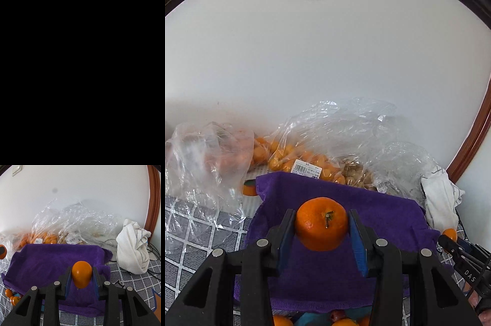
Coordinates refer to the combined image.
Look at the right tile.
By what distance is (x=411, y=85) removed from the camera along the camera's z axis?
0.333 m

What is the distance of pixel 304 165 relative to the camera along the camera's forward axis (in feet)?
0.995

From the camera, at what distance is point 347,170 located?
35.2cm

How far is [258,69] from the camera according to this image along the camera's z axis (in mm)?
267

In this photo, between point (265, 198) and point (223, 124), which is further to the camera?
point (223, 124)

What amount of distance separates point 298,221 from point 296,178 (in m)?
0.166

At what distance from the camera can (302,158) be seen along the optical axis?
0.313 metres

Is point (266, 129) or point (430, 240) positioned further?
point (266, 129)

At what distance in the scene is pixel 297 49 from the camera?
0.258 metres

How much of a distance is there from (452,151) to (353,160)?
0.492m

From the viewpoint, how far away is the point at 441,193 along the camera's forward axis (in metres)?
0.337

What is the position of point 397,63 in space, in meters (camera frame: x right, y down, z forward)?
(0.174, -0.250, 0.298)

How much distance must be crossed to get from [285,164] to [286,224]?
0.222 metres

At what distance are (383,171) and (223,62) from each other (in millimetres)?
462

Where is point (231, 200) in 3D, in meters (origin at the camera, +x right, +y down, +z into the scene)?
(-0.136, 0.051, 0.182)

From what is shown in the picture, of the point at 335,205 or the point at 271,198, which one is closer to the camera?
the point at 335,205

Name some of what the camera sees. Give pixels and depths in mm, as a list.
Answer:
- mandarin (321, 223): 95 mm
- purple towel (374, 213): 298 mm

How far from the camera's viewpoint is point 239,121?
0.316 metres
